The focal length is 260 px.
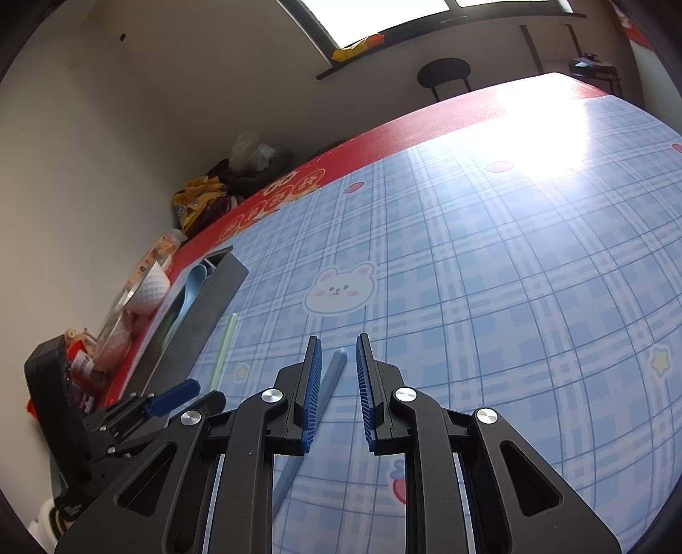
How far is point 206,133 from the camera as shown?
1.15m

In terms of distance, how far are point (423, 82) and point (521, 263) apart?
3.684ft

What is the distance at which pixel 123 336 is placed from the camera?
0.46 meters

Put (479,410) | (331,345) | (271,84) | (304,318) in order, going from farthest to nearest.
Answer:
(271,84)
(304,318)
(331,345)
(479,410)

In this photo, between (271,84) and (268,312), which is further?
(271,84)

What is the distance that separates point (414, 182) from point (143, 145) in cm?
131.9

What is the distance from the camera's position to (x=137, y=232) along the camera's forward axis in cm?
84.2

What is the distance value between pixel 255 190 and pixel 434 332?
3.539ft

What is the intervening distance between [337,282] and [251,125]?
1285 mm

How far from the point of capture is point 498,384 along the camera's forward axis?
0.10 m

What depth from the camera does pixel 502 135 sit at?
0.731ft

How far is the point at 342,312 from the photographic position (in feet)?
0.62

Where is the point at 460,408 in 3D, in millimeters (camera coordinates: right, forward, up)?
(58, 103, -58)

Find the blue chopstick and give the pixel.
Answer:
[323,396]

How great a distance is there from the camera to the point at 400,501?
0.282ft

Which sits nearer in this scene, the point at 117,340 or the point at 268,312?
the point at 268,312

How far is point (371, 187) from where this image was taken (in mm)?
296

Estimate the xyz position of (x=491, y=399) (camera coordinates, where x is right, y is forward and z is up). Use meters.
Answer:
(0.071, 0.096, -0.053)
